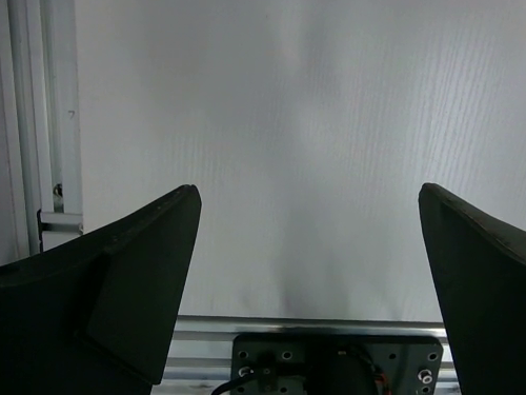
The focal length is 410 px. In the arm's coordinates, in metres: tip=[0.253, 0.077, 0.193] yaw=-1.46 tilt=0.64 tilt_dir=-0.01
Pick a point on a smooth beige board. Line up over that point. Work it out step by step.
Smooth beige board: at (301, 53)
Going straight down, the gripper lands at: (290, 115)
Error right in the image ~ 0.009 m
Error up in the image ~ 0.047 m
Image right, in the arm's axes = (cos(yaw), sin(yaw)) = (cos(-1.46), sin(-1.46)) = (0.111, -0.994)
Image up, in the arm's axes = (-sin(yaw), cos(yaw)) = (0.994, 0.111)
Move = error right * image right + error up * image up = 0.009 * (0.111, -0.994) + 0.047 * (0.994, 0.111) = (0.048, -0.004) m
Target = tip + move = (0.253, 0.077) + (0.048, -0.004) = (0.301, 0.073) m
Length of the move = sqrt(0.048**2 + (-0.004)**2) = 0.048 m
Lined up before the move (within 0.02 m)? 0.048 >= 0.02, so no
